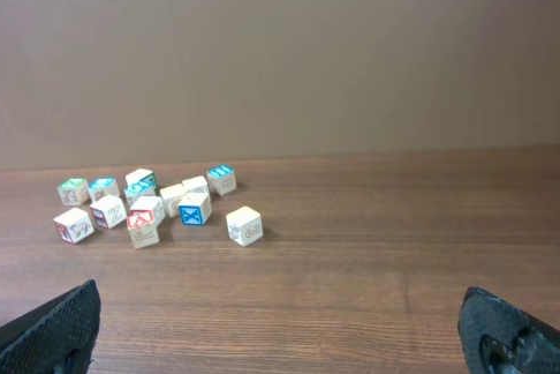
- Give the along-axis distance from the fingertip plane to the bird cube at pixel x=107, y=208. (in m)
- That'd be 0.335 m.
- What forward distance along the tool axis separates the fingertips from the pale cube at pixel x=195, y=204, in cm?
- Looks like 32.5 cm.
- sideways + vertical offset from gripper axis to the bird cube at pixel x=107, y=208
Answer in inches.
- In the end effector's frame, pointing the fingers straight at the bird cube at pixel x=107, y=208 calls for a shift of 8.7 in to the left and 6.8 in down.
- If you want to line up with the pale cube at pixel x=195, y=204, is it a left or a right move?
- Should be left.
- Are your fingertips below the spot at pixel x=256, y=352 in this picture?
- No.
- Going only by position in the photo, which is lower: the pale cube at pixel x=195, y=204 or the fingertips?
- The fingertips are lower in the photo.
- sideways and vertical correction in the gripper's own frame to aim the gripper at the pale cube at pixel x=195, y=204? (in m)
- Aligning the claw with the pale cube at pixel x=195, y=204 in the end effector's frame takes 0.106 m to the left and 0.161 m down.
